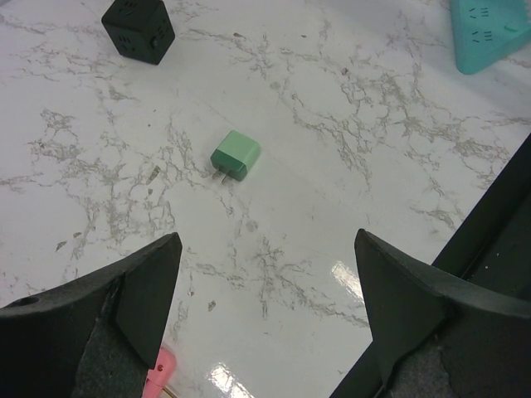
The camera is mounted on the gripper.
What's the distance from my viewpoint to the small green adapter? No need to be exact.

14 in or so.

Does the small green adapter stretch wider than 3 in?

no

